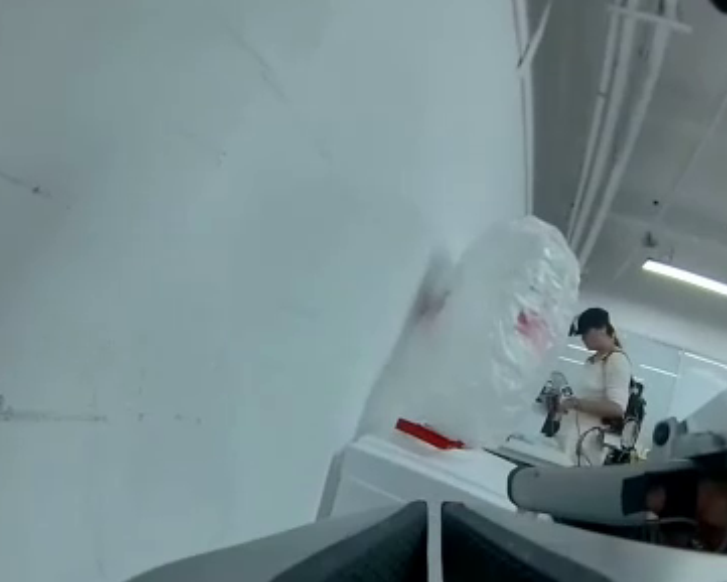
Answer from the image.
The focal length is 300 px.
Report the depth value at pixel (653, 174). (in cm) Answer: Approx. 210.9 centimeters
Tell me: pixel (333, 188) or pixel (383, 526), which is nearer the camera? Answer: Pixel (383, 526)
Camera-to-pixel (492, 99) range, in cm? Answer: Approx. 75.6 centimeters
